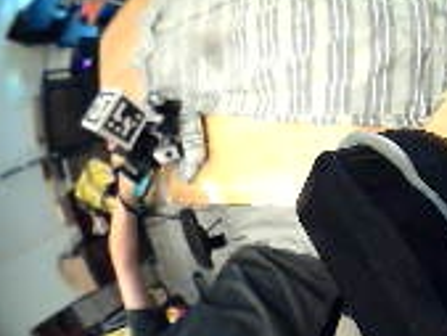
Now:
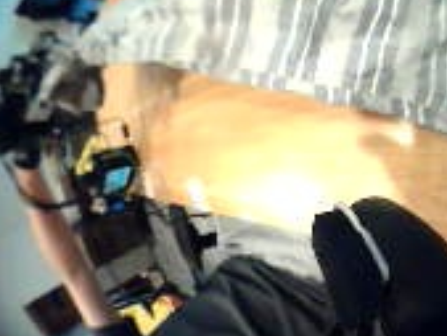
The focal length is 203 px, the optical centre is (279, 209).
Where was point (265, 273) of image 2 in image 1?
[271, 256]
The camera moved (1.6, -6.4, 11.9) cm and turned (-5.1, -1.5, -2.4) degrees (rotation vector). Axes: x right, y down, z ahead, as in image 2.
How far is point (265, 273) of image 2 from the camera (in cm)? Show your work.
Same point in image 1: (271, 256)
Lens distortion: small
Corrected for the turn = (271, 256) rotated by (5.1, 1.5, 2.4) degrees = (275, 237)
Shift in y = 237 − 273 = -36 px
Pixels from centre = 237 − 209 = 28 px
Depth = (focal length × move down − pixels from centre × move ahead) / shift = (203 × (-6.4) − 28 × 11.9) / (-36) = (-1299.2 − 333.2) / (-36) = -1632.4 / (-36) = 45.3 cm
